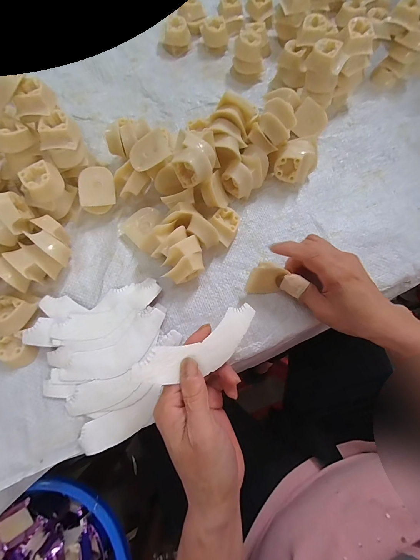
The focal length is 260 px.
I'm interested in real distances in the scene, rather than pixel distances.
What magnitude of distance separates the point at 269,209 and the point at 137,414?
0.915 feet

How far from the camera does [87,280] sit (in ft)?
0.977

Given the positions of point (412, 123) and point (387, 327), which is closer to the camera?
point (387, 327)

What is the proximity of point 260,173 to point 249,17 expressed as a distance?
0.325m

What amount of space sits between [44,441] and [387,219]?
455 millimetres

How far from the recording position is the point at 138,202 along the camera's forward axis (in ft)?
1.072

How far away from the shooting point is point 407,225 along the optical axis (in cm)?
31.8

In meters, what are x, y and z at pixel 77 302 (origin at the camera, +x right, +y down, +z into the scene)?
(-0.149, 0.025, 0.287)

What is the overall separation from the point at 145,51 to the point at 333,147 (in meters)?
0.328

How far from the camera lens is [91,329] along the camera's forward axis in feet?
0.888

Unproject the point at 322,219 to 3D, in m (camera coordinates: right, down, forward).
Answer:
(0.142, -0.077, 0.322)

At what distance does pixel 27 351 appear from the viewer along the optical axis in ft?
0.863

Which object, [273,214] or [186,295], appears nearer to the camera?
[186,295]

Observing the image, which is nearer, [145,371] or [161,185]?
[145,371]

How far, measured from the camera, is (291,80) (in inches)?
14.36

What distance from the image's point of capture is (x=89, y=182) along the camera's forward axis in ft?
0.972

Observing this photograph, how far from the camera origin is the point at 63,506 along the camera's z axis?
35.5 centimetres

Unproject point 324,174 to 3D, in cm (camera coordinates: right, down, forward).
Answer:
(15.3, -14.1, 33.9)

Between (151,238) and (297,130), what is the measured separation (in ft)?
0.827

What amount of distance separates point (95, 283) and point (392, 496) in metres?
0.357

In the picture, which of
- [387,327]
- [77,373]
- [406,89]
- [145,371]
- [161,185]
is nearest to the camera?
[145,371]

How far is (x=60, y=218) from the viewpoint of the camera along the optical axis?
307 mm

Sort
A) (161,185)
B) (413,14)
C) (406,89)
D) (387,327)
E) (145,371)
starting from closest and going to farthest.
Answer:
(145,371), (387,327), (161,185), (413,14), (406,89)
